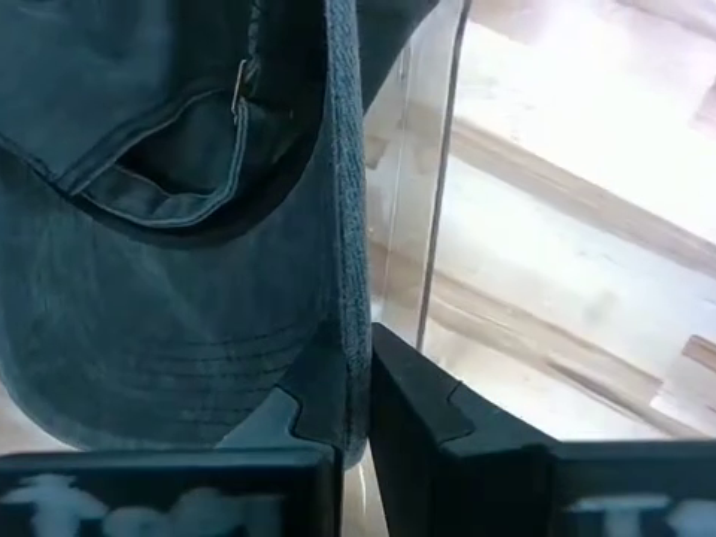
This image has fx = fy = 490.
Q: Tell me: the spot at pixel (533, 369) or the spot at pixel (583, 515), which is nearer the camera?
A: spot at pixel (583, 515)
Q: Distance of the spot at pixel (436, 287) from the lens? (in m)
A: 0.262
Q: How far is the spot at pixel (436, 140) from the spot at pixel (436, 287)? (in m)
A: 0.076
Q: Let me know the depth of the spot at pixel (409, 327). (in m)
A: 0.265
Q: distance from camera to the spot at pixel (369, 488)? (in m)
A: 0.276
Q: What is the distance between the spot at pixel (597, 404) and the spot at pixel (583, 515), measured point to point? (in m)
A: 0.264
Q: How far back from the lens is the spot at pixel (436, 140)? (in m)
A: 0.253
